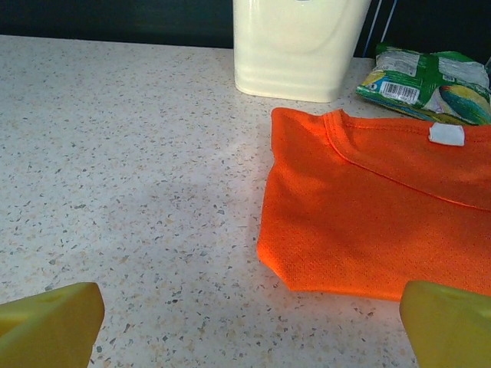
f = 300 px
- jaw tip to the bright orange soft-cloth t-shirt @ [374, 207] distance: 0.125 meters.
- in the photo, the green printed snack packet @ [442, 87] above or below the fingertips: Above.
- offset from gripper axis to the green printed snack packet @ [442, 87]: 0.196 meters right / 0.029 meters up.
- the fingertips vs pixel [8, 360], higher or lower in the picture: Higher.
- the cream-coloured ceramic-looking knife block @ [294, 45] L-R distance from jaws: 0.041 meters right.
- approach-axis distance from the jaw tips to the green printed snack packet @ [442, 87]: 0.247 meters.
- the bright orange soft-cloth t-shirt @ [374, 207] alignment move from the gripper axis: 0.078 meters right / 0.022 meters down.
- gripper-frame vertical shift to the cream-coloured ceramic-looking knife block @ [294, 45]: 0.067 meters up.
